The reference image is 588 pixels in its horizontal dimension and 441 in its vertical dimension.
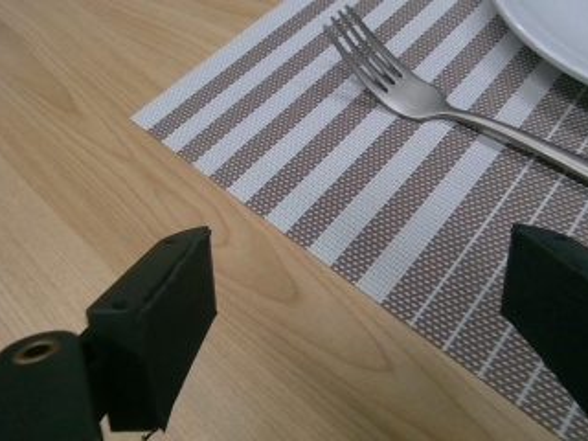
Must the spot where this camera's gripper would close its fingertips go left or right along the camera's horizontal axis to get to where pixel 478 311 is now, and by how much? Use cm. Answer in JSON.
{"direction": "right", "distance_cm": 4.5}

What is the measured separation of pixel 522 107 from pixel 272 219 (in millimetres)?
120

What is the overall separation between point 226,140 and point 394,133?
76mm

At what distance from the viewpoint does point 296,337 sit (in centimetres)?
13.7

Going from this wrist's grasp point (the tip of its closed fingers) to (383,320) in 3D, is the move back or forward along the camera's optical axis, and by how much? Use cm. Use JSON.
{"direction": "forward", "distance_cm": 2.3}

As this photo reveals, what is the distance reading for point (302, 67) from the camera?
202 mm

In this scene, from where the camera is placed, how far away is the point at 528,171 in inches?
6.01

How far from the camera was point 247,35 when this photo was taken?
222mm

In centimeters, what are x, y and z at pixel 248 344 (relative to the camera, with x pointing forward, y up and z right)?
(13.8, -4.3, -1.5)

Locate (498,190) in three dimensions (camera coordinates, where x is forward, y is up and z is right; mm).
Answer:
(151, 12, 81)

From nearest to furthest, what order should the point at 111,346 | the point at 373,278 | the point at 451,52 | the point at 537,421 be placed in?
1. the point at 111,346
2. the point at 537,421
3. the point at 373,278
4. the point at 451,52

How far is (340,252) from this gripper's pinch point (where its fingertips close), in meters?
0.038

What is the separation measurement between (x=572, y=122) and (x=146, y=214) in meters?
0.185

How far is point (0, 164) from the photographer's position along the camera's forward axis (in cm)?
20.1

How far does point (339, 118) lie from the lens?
182 millimetres

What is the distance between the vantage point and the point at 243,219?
164 millimetres

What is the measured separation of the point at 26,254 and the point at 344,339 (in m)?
0.135

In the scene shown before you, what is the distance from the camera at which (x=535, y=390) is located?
4.57 inches

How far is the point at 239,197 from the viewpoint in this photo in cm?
16.9

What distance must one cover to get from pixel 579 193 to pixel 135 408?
16.1 cm

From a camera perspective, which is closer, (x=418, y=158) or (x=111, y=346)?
(x=111, y=346)

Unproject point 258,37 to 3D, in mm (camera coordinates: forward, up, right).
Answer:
(220, 100, -19)

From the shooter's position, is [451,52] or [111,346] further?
[451,52]

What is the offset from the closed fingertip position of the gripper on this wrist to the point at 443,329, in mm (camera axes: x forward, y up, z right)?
(18, -30, 32)

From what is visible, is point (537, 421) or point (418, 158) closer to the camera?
point (537, 421)

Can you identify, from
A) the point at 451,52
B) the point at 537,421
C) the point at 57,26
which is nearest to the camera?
the point at 537,421
